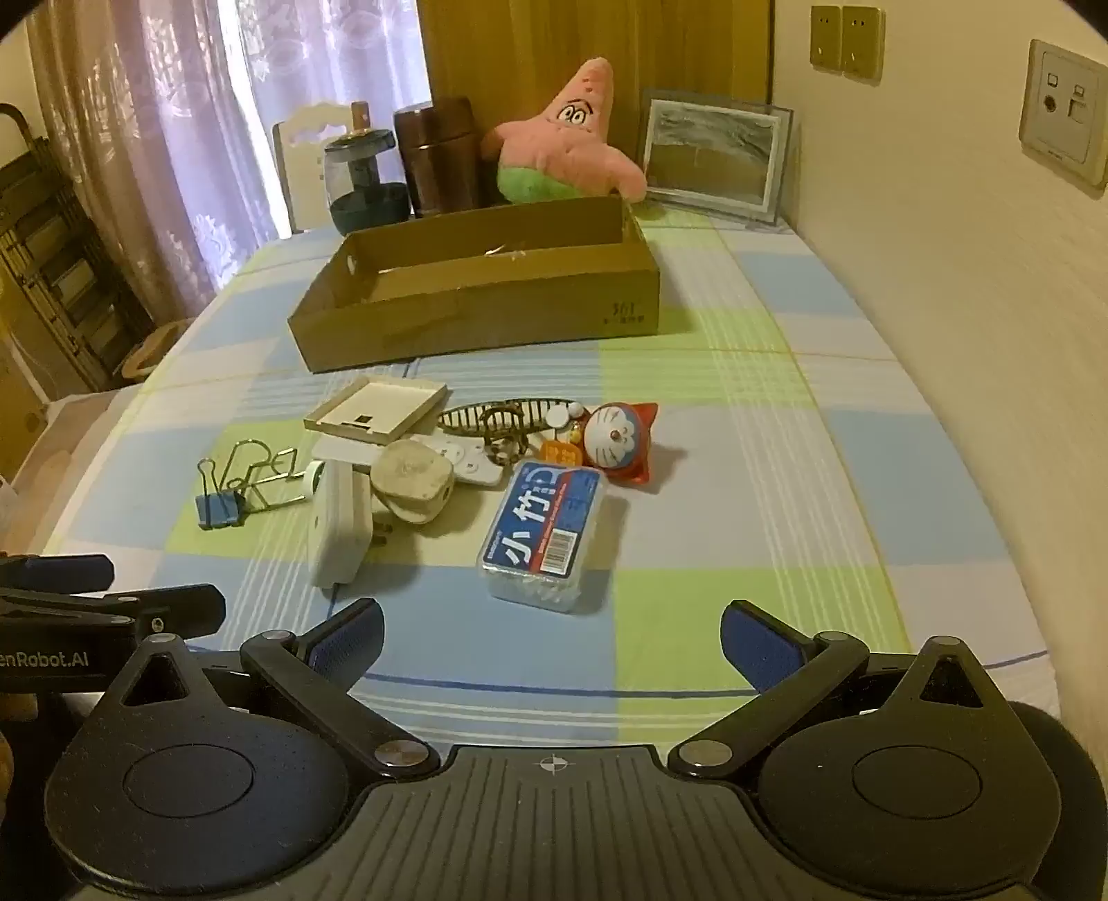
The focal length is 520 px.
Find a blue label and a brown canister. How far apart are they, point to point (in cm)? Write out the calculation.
Blue label: pixel (540, 527), depth ≈ 28.1 cm
Brown canister: pixel (436, 132), depth ≈ 55.7 cm
Difference across the image ≈ 50.1 cm
Depth difference = 55.7 - 28.1 = 27.6 cm
Total distance = sqrt(difference across the image^2 + depth difference^2) = sqrt(50.1^2 + 27.6^2) = 57.2 cm
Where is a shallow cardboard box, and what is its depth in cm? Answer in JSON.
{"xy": [513, 258], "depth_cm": 57.5}
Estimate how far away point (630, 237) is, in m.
0.52
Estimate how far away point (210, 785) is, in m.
0.04
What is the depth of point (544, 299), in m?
0.41
